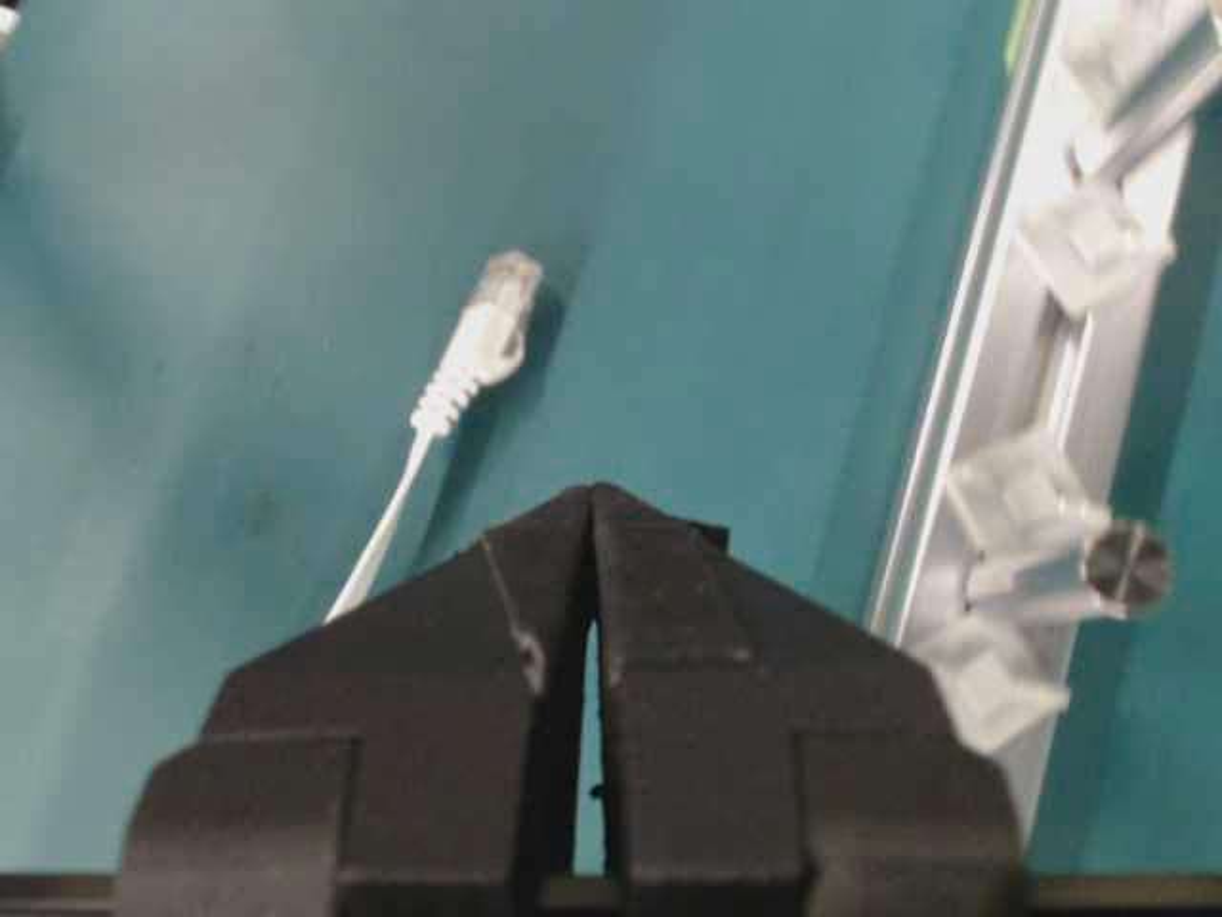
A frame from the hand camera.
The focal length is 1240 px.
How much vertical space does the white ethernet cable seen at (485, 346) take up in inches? 0.6 inches
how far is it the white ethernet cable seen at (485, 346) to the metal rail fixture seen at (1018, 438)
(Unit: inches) 3.8 inches
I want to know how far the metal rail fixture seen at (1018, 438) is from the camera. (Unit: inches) 8.2 inches
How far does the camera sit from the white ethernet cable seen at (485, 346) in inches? 9.1 inches
